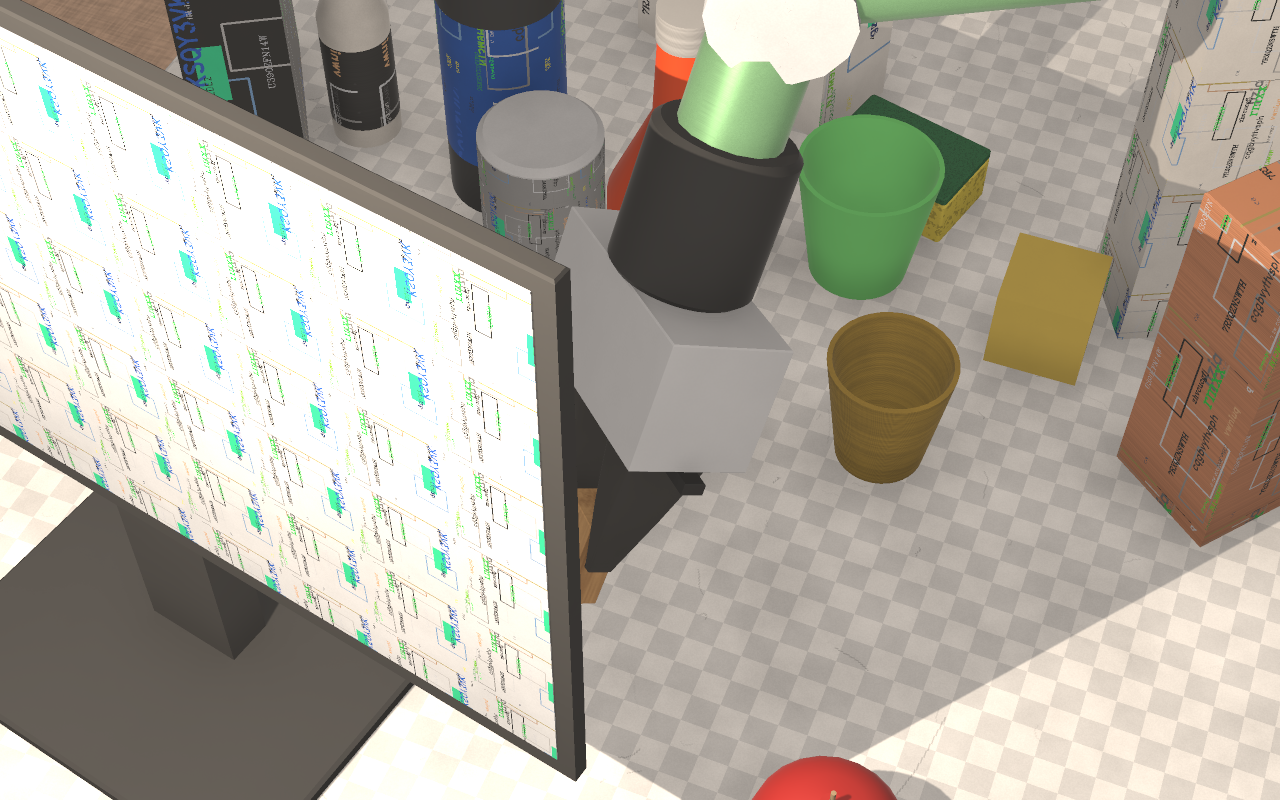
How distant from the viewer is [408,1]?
1312 mm

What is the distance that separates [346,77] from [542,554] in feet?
1.924

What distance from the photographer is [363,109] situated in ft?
3.907

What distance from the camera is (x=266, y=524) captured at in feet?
2.591

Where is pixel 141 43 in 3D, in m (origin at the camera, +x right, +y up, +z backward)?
(-0.717, 0.513, -2.678)

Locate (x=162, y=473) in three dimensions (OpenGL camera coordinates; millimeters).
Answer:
(-210, -32, -817)

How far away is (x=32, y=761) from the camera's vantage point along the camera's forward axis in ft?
3.058

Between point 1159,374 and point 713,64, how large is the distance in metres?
0.379

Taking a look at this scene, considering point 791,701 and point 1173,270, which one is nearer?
point 791,701

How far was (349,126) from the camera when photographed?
120.4 centimetres

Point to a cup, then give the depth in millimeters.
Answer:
(892, 379), 1053 millimeters

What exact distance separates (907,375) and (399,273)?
508mm

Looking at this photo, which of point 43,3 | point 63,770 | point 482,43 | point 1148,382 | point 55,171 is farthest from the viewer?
point 43,3

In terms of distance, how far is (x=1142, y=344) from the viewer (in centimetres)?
111.3

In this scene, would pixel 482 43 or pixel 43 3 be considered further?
pixel 43 3

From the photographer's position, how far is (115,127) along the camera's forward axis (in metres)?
0.635

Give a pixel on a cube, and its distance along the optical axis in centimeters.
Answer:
[1046,308], 105.6 centimeters

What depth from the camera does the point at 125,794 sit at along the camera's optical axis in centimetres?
91.0

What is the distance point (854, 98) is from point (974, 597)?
15.08 inches
